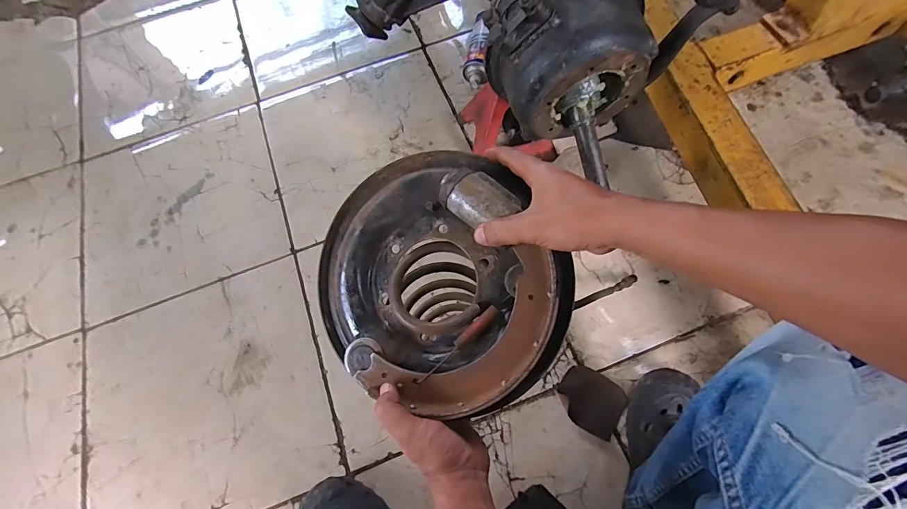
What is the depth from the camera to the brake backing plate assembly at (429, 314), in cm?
40.5
